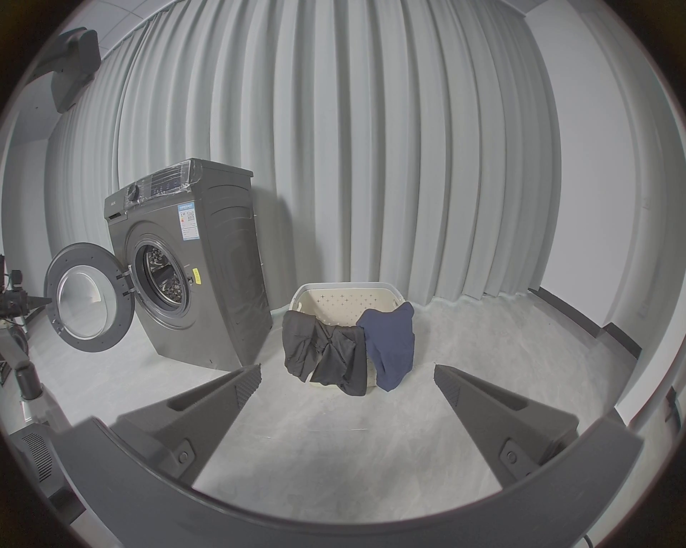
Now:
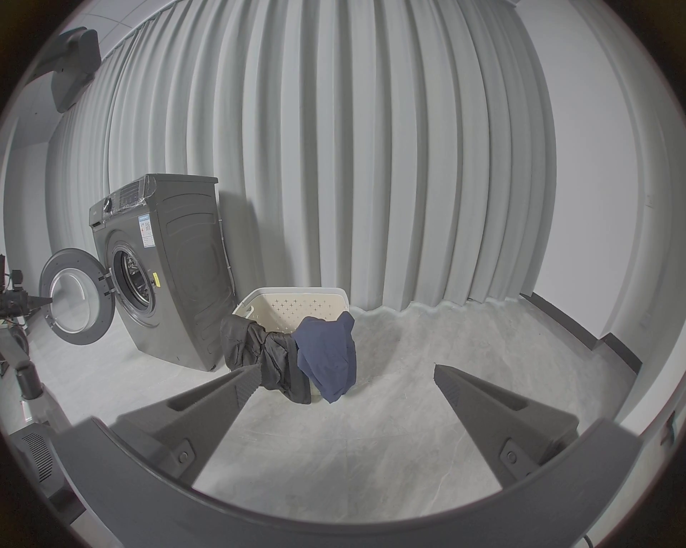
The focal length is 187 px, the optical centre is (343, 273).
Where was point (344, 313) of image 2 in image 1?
[405, 303]
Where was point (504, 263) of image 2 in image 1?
[515, 260]
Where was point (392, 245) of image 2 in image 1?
[419, 243]
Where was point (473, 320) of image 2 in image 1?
[490, 313]
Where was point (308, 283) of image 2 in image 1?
[341, 279]
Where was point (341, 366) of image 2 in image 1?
[407, 353]
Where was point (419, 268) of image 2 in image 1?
[441, 265]
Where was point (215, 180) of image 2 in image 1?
[251, 173]
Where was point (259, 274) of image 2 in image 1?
[289, 272]
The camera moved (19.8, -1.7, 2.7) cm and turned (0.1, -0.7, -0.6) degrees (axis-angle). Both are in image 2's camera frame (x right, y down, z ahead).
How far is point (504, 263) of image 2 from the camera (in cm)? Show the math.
Match in image 1: (515, 260)
Lens distortion: too large to triangulate
Depth ≈ 109.1 cm
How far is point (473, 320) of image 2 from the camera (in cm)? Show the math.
Match in image 1: (490, 313)
Lens distortion: too large to triangulate
Depth ≈ 102.6 cm
